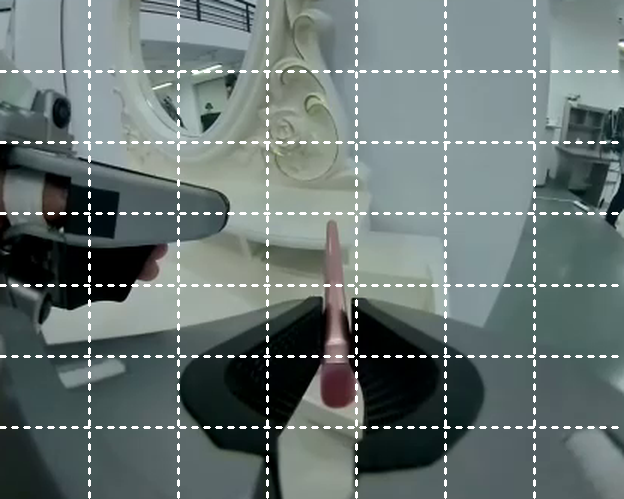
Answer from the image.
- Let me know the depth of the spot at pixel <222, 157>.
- 40.1 centimetres.
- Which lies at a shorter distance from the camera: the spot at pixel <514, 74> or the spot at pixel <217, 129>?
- The spot at pixel <514, 74>.
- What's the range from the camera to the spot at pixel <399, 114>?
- 28.4 centimetres.
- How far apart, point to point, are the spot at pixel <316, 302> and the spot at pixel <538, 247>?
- 236.3 centimetres.
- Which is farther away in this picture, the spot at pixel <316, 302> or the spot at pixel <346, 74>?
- The spot at pixel <346, 74>.
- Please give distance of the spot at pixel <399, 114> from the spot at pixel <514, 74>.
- 18.6 centimetres.
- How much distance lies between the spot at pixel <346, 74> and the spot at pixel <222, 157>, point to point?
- 27.2 centimetres.
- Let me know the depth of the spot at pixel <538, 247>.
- 146.4 centimetres.
